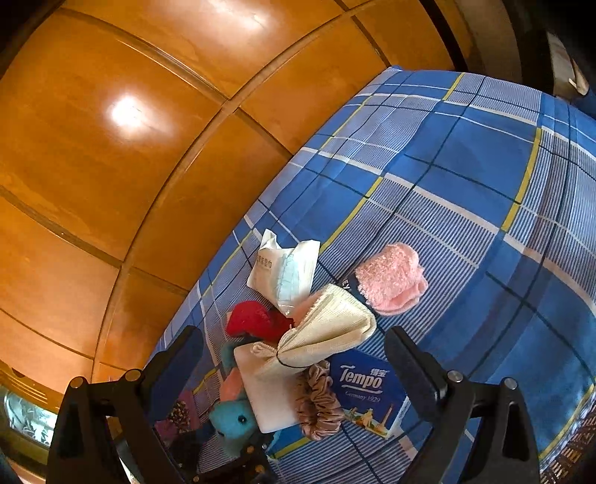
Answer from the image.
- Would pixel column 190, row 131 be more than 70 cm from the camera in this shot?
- No
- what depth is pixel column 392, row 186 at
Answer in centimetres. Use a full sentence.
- The range from the camera to pixel column 392, row 186 is 23.4 cm.
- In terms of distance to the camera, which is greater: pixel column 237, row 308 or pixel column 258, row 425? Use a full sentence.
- Measured from the camera, the farther of pixel column 237, row 308 and pixel column 258, row 425 is pixel column 237, row 308.
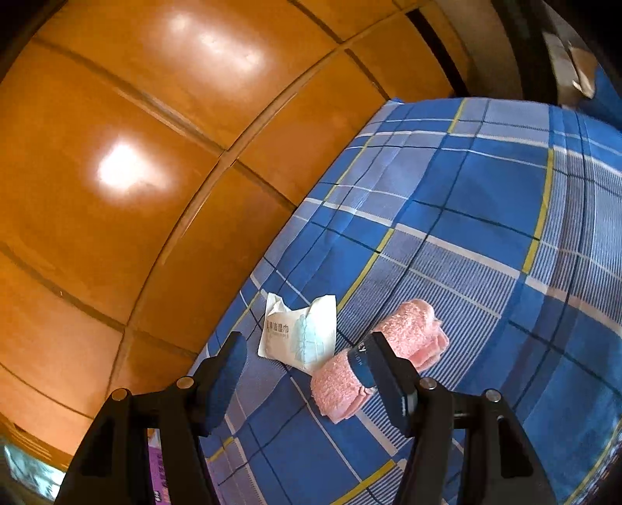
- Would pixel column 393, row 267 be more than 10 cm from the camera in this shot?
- Yes
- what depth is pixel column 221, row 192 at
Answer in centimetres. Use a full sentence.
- The range from the camera to pixel column 221, row 192 is 38.7 cm.
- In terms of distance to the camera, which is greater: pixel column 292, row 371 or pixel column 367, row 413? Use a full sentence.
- Measured from the camera, the farther of pixel column 292, row 371 and pixel column 367, row 413 is pixel column 292, row 371.
